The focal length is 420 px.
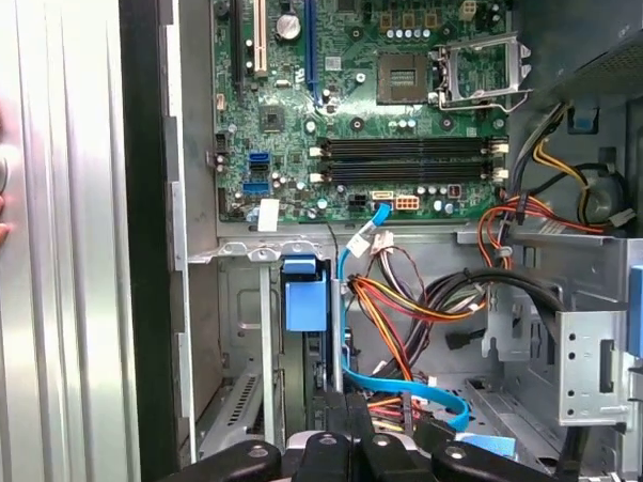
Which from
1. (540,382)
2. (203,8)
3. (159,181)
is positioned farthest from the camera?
(203,8)

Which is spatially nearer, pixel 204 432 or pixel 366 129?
pixel 204 432

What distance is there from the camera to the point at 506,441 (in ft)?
0.605

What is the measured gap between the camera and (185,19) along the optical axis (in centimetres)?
30.2

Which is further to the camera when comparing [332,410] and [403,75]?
[403,75]

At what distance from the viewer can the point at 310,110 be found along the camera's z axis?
35.9 cm

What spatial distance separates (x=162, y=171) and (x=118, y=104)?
0.219 metres

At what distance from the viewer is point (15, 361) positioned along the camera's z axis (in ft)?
1.274

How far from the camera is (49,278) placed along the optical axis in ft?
1.264

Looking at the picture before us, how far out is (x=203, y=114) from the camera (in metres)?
0.335

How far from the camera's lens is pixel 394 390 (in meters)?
0.269

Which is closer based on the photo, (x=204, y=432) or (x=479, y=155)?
(x=204, y=432)

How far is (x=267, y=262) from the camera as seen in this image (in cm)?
22.5

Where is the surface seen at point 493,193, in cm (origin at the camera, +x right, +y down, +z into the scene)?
(14.7, -4.0, 36.1)

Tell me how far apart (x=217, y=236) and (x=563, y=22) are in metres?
0.305

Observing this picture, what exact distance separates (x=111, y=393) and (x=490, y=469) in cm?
38.7

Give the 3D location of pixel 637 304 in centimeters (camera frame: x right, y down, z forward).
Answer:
(15.9, 3.2, 21.0)

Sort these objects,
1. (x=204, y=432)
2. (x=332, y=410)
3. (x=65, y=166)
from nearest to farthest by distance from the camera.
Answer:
(x=332, y=410) < (x=204, y=432) < (x=65, y=166)

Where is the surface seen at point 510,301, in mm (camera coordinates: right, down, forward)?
(144, 47, 322)

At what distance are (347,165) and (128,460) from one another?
13.49 inches

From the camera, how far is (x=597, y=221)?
1.198 ft

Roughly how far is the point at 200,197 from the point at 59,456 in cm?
29.3

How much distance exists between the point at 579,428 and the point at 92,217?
405mm
